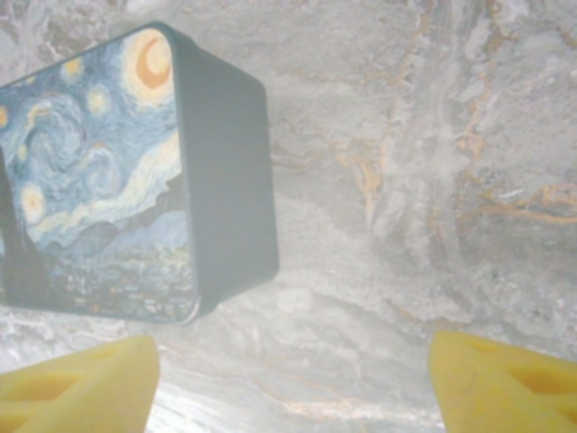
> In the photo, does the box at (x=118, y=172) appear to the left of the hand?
Yes.
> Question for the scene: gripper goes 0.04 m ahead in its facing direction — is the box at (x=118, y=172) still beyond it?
Yes.
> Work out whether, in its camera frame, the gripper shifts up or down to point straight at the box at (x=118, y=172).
Up.
